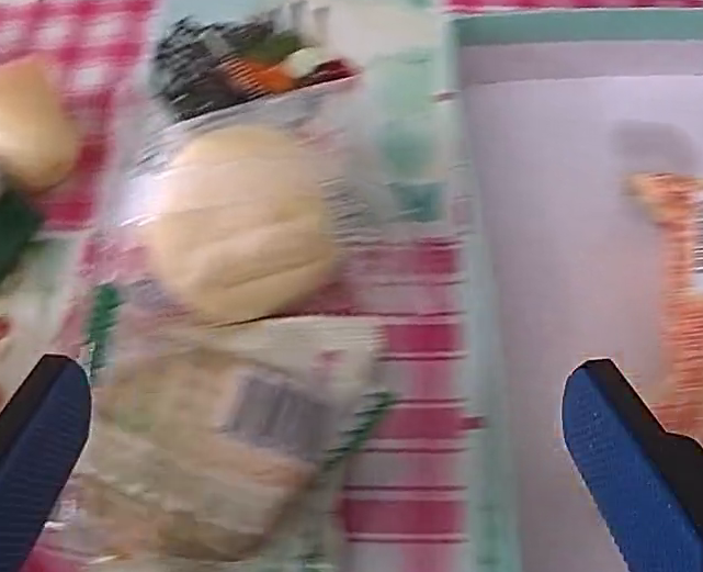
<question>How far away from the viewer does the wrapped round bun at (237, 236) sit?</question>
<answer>179 mm.</answer>
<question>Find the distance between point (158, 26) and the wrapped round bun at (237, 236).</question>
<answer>141 mm.</answer>
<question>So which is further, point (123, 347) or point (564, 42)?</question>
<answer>Point (564, 42).</answer>
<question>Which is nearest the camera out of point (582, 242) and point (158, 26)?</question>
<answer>Point (582, 242).</answer>
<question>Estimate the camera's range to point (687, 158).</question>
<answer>217 mm.</answer>
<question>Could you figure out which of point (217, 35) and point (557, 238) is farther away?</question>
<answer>Point (217, 35).</answer>
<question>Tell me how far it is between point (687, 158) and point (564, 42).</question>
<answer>62 mm.</answer>
